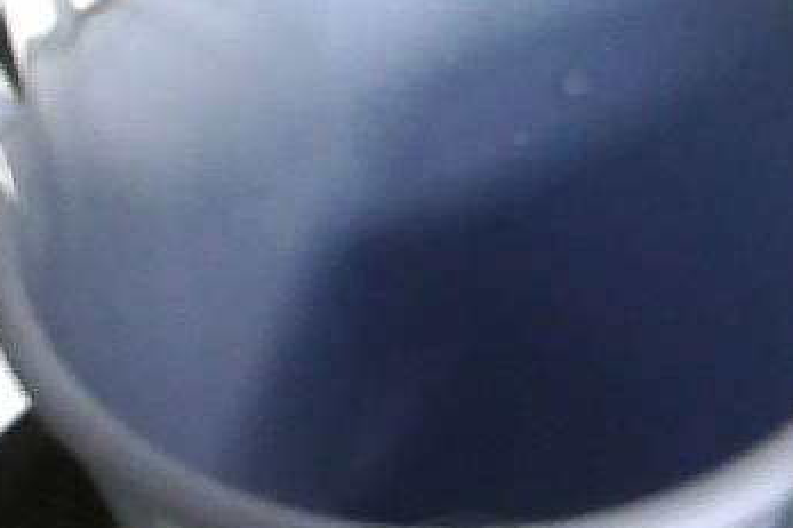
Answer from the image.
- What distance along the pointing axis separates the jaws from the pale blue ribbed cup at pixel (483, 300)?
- 3.0 centimetres.
